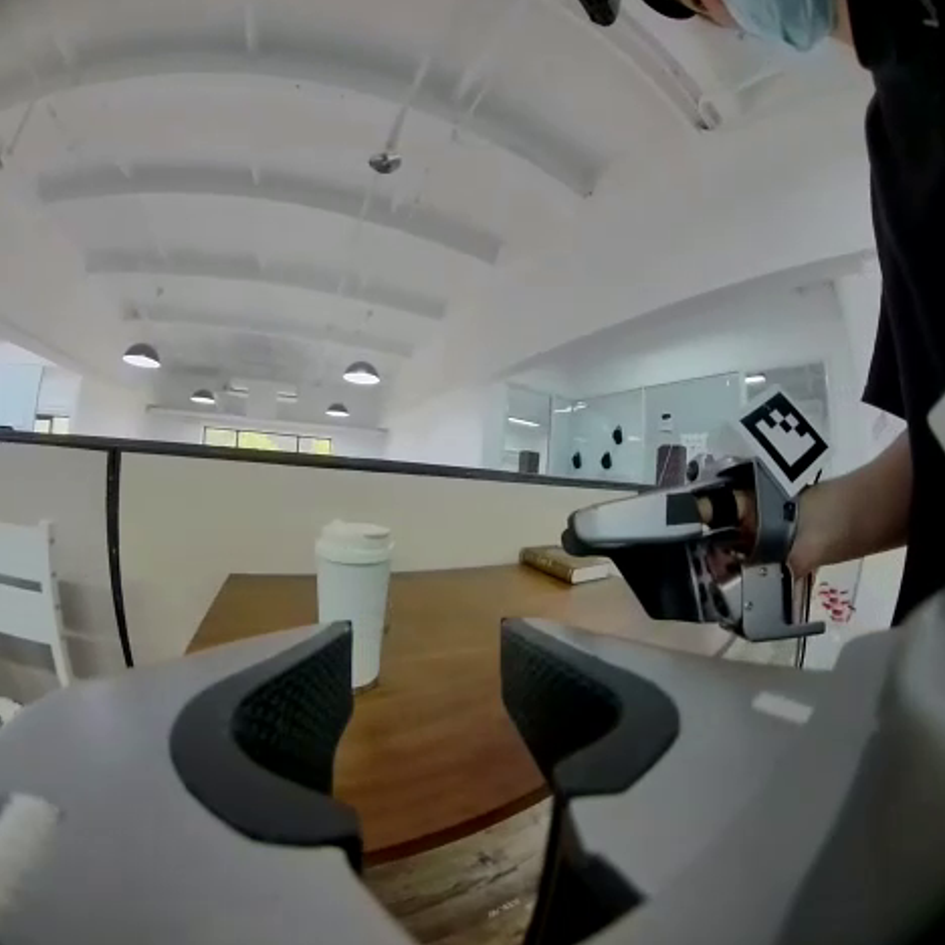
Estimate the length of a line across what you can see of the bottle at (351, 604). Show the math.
Actual size ≈ 7.4 cm
Edge pixels: (318, 602), (387, 608)
Size in pixels = √((387 - 318)² + (608 - 602)²) = 69 px
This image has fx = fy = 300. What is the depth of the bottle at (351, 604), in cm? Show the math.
Distance = focal length × actual size / size in pixels = 300 × 7.4 / 69 = 32.2 cm
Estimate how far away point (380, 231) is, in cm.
284.9
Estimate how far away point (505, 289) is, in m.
3.320
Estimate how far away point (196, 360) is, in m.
4.626
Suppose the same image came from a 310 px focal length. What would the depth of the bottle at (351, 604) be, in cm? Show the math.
Distance = focal length × actual size / size in pixels = 310 × 7.4 / 69 = 33.2 cm
